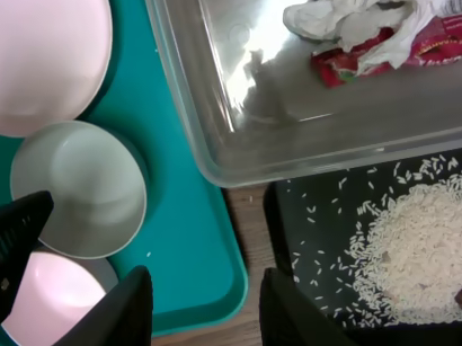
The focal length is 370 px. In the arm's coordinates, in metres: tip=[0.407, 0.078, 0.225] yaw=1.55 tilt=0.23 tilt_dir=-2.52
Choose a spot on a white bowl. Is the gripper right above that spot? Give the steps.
White bowl: pixel (73, 161)
Spot straight below the gripper: (242, 131)
Gap right in the image ≈ -0.153 m
Gap up in the image ≈ -0.033 m
Image right, in the arm's axes = (cos(yaw), sin(yaw)) = (cos(1.55), sin(1.55)) = (0.021, 1.000)
Image up, in the arm's axes = (-sin(yaw), cos(yaw)) = (-1.000, 0.021)
Move = gap right × image right + gap up × image up = -0.153 × (0.021, 1.000) + (-0.033) × (-1.000, 0.021) = (0.030, -0.154) m
Target = tip + move = (0.407, 0.078) + (0.030, -0.154) = (0.437, -0.076) m
Distance to move = √(0.030² + (-0.154)²) = 0.157 m
Lined up (within 0.02 m)? 0.157 ≥ 0.02, so no
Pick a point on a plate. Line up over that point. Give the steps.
Plate: pixel (10, 17)
Spot straight below the gripper: (242, 131)
Gap right in the image ≈ -0.204 m
Gap up in the image ≈ 0.094 m
Image right, in the arm's axes = (cos(yaw), sin(yaw)) = (cos(1.55), sin(1.55)) = (0.021, 1.000)
Image up, in the arm's axes = (-sin(yaw), cos(yaw)) = (-1.000, 0.021)
Move = gap right × image right + gap up × image up = -0.204 × (0.021, 1.000) + 0.094 × (-1.000, 0.021) = (-0.098, -0.202) m
Target = tip + move = (0.407, 0.078) + (-0.098, -0.202) = (0.309, -0.124) m
Distance to move = √((-0.098)² + (-0.202)²) = 0.225 m
Lined up before the move (within 0.02 m)? 0.225 ≥ 0.02, so no
